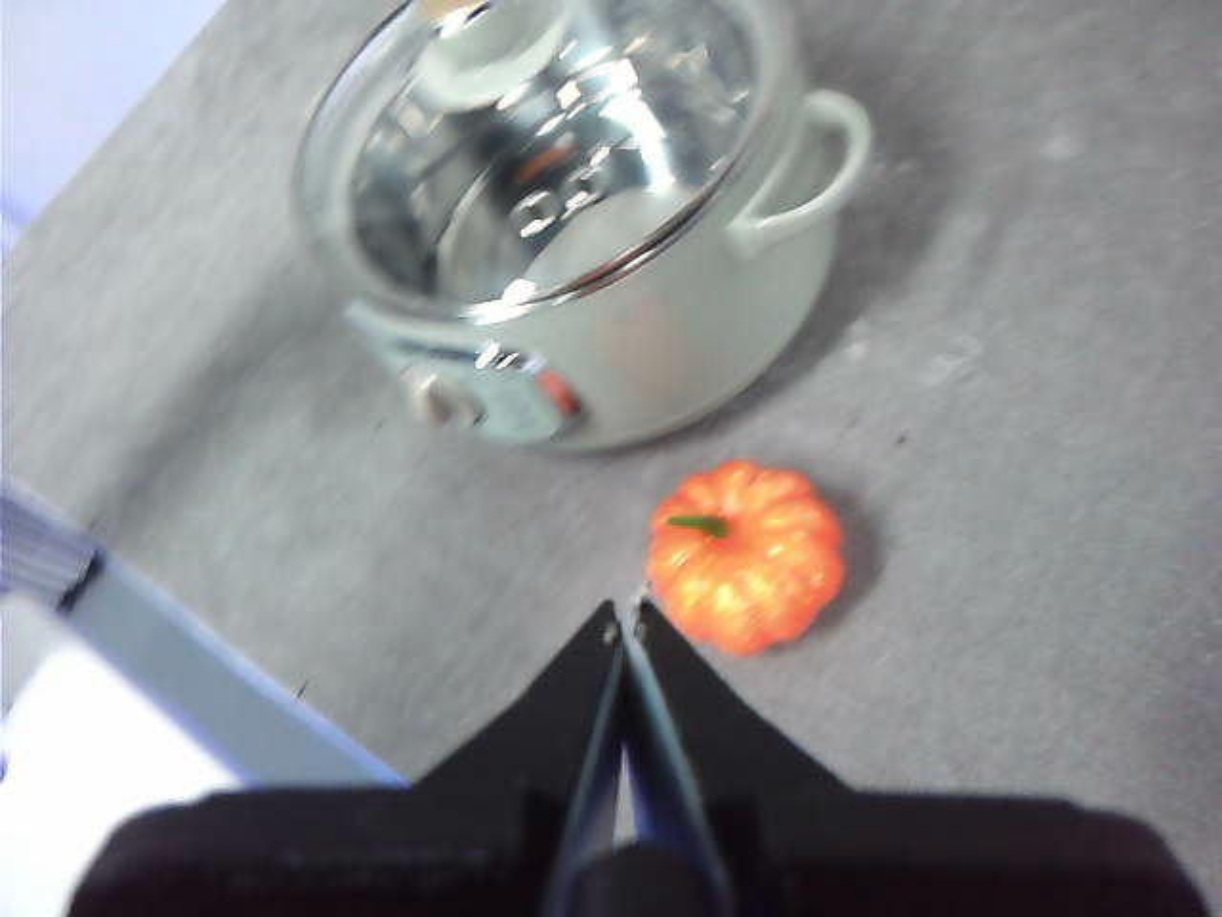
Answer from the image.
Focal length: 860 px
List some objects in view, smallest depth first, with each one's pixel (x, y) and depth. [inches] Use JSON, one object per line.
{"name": "orange toy pumpkin", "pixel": [745, 554], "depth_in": 13.8}
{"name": "clear glass lid", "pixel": [472, 159], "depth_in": 19.8}
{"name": "white electric cooking pot", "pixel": [575, 224], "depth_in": 20.6}

